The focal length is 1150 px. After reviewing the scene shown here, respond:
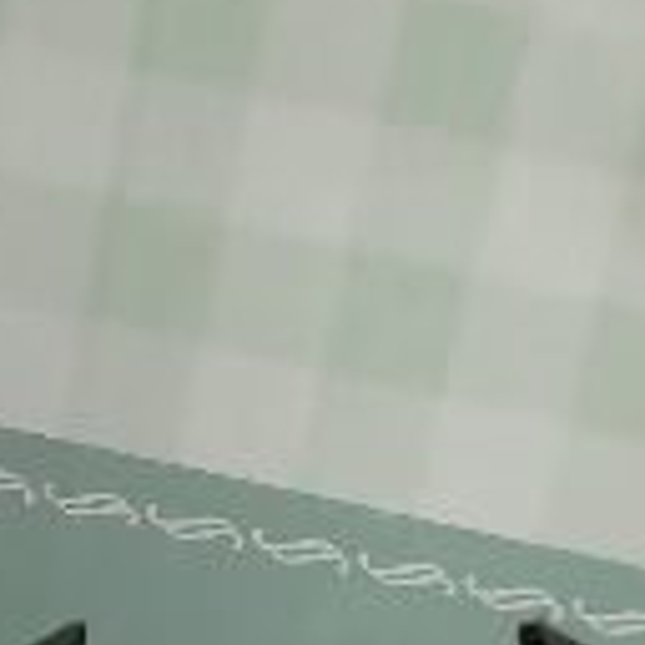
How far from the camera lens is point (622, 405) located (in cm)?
37.1

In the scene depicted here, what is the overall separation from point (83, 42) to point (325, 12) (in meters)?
0.076

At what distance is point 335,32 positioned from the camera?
370 millimetres

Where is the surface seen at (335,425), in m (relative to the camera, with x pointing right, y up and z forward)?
(0.004, -0.034, 0.373)

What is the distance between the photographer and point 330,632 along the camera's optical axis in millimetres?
373

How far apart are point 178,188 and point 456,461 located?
0.409 ft

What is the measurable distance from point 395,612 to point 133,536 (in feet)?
0.294

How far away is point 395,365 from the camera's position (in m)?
0.373

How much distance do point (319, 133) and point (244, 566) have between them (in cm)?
14.2

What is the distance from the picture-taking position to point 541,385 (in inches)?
14.63

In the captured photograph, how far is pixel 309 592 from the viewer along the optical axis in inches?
14.70

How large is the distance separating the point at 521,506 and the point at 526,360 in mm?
47

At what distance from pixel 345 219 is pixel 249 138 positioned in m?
0.039

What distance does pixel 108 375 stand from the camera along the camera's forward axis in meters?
0.374

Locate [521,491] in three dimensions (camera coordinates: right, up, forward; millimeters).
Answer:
(65, -55, 373)

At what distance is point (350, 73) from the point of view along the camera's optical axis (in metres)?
0.370

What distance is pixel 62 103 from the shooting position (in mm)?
373

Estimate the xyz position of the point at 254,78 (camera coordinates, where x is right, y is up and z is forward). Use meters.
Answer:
(-0.021, 0.076, 0.371)
